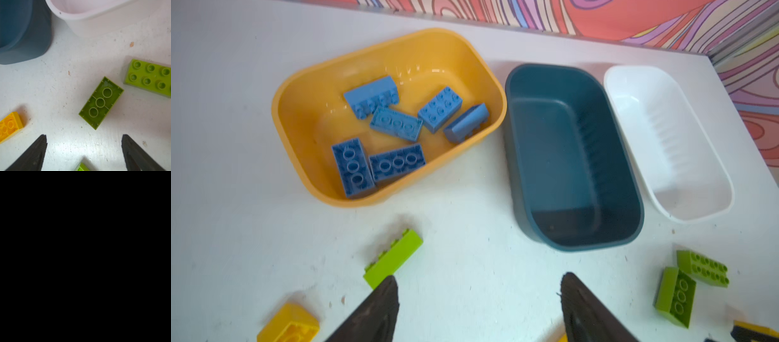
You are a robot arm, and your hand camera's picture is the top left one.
Operator: Relative move from jaws to the upturned green brick near (100, 103)? In metres, please.
Robot: 0.027 right, 0.004 up, 0.050 forward
Operator: What vertical offset, in the gripper frame, lies between the studs-up green brick near (156, 78) and the gripper's approach axis? In metres, please.
Robot: 0.041 up
Operator: how much further does the gripper need to advance to be level with the studs-up green brick near (156, 78)
In metres, please. Number only.
Robot: 0.048
Operator: What's the lateral misalignment of the studs-up green brick near (156, 78) relative to the jaws? In metres, please.
Robot: 0.094 right
